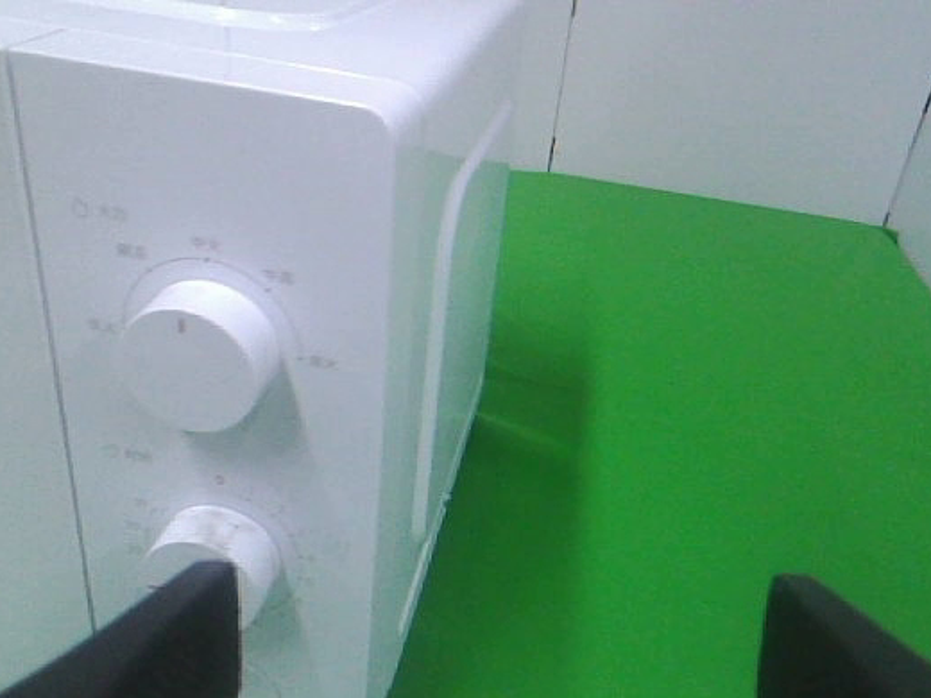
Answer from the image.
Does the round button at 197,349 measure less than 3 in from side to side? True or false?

true

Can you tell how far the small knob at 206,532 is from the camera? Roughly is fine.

0.26 m

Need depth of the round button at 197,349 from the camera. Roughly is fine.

0.22 m

